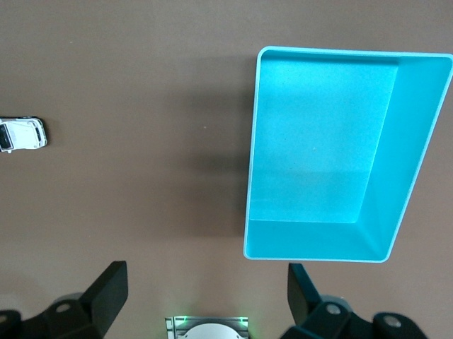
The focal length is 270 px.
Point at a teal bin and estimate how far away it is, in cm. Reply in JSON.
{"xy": [345, 119], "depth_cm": 45.4}
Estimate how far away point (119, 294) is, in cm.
14.1
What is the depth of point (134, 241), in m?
0.556
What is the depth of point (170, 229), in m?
0.544
